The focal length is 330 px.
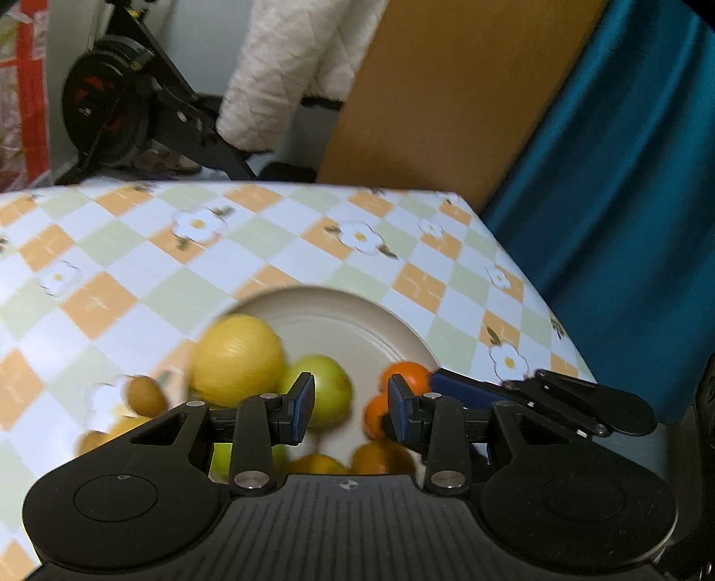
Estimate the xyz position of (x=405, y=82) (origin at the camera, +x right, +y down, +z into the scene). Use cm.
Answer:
(9.1, -35.5, 44.9)

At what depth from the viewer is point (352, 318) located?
0.927 ft

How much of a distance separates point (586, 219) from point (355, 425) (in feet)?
1.661

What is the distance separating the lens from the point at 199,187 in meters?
0.353

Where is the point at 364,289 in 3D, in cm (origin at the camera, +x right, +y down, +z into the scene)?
(1.5, -1.3, 32.8)

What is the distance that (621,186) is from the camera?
37.8 cm

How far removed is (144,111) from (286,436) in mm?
1125

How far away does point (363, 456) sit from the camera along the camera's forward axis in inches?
7.43

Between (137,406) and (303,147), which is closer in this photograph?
(137,406)

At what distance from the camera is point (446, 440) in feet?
0.253

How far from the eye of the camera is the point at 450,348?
0.318m

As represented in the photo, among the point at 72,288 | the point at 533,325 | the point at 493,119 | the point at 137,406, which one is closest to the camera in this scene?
the point at 137,406

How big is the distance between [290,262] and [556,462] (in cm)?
29.3

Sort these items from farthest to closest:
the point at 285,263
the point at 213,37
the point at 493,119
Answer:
the point at 213,37 > the point at 493,119 > the point at 285,263

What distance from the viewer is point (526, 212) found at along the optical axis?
0.539m

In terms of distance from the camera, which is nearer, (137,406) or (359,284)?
(137,406)

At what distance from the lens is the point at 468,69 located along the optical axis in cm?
41.2

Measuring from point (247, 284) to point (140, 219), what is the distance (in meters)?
0.146

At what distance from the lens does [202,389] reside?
0.182m

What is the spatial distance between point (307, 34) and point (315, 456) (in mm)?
678

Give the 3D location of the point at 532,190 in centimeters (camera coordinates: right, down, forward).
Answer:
(33.0, -20.1, 51.0)

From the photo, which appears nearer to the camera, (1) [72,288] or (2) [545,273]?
(1) [72,288]

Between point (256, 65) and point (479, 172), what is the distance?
48.9 centimetres
